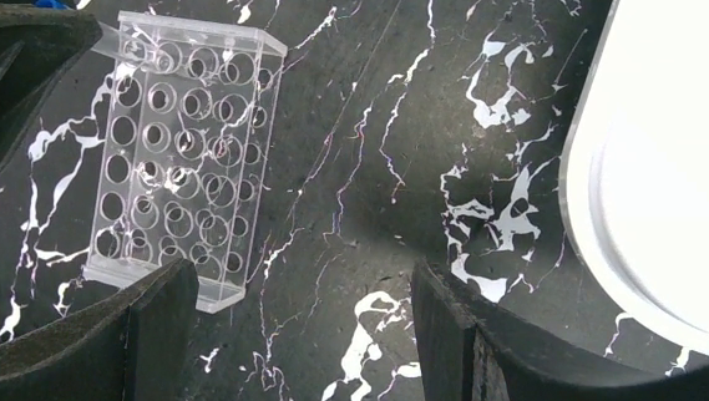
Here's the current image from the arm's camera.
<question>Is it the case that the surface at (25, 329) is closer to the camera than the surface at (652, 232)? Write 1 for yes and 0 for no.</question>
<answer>0</answer>
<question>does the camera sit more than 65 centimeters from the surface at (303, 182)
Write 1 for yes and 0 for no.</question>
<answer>0</answer>
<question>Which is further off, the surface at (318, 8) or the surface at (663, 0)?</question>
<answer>The surface at (318, 8)</answer>
